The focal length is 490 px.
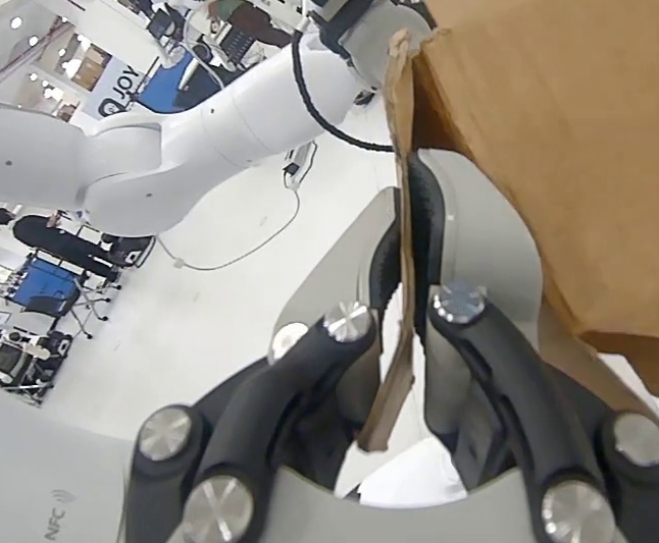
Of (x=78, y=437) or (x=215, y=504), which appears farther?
(x=78, y=437)

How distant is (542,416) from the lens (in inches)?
2.67

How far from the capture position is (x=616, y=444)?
68 millimetres

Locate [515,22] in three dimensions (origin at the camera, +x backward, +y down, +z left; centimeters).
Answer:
(-10.9, -6.2, -4.7)

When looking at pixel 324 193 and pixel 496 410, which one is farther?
pixel 324 193

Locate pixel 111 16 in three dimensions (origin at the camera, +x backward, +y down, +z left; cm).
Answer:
(-543.4, -290.8, 248.7)

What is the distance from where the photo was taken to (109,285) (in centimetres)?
526.3

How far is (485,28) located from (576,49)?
0.02 m

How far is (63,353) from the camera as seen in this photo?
5.38 meters

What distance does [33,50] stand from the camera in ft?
19.11

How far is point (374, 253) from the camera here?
102mm

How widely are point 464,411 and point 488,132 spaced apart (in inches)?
2.32

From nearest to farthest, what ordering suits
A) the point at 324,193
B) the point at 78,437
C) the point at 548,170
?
the point at 548,170 < the point at 78,437 < the point at 324,193

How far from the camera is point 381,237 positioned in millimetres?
106

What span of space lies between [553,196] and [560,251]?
0.039ft

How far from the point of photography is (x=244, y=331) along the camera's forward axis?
2.59 meters

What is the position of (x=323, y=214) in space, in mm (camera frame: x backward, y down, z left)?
(-2431, -291, 2)

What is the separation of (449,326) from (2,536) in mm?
298

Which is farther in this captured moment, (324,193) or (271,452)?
(324,193)

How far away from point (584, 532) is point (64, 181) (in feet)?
1.75

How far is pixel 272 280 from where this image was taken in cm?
259.4

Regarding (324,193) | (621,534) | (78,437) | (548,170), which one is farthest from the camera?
(324,193)
